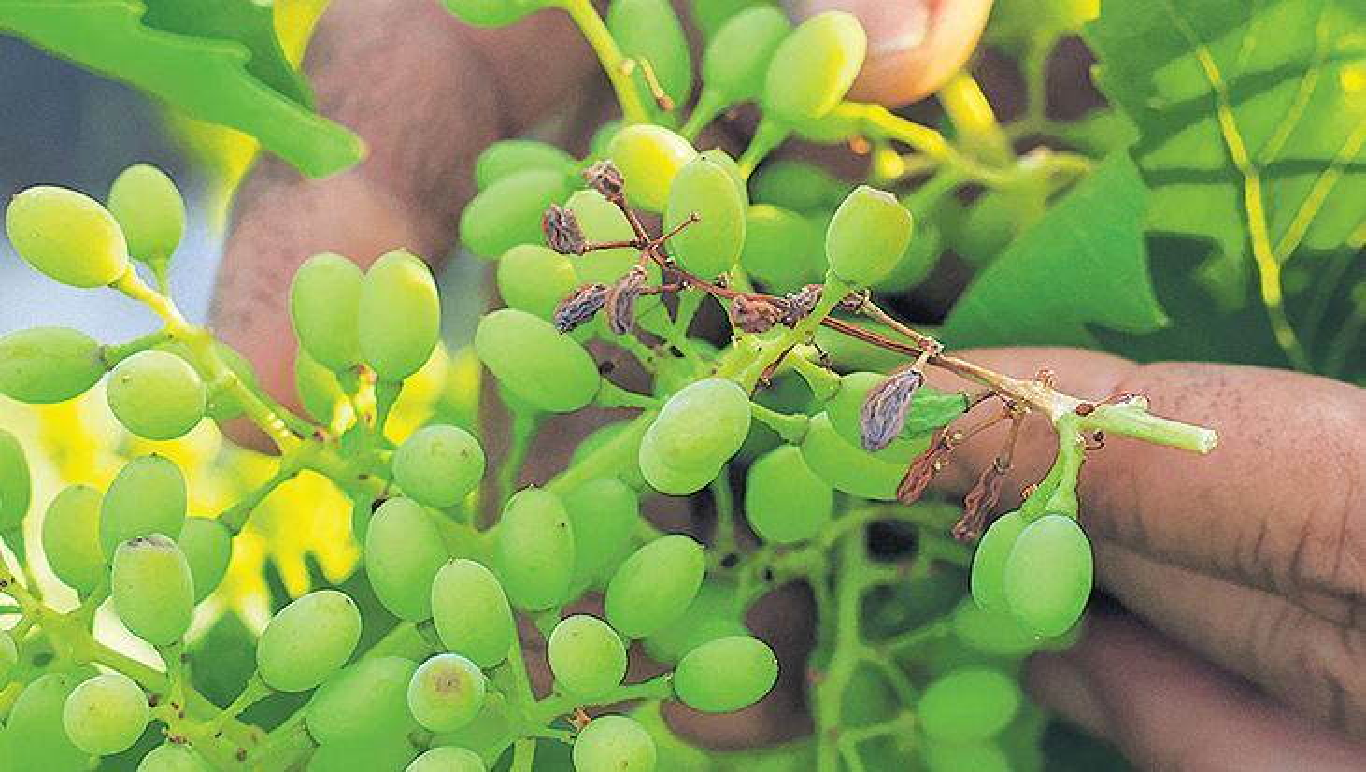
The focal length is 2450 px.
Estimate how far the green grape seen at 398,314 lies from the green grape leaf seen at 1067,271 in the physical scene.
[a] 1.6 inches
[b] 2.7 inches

[b]

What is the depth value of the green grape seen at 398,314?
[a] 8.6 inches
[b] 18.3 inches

[a]

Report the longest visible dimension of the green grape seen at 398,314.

0.5 inches

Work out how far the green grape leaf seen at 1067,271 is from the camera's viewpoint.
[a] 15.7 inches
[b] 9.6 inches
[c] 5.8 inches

[b]

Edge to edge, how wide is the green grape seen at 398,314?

0.3 inches

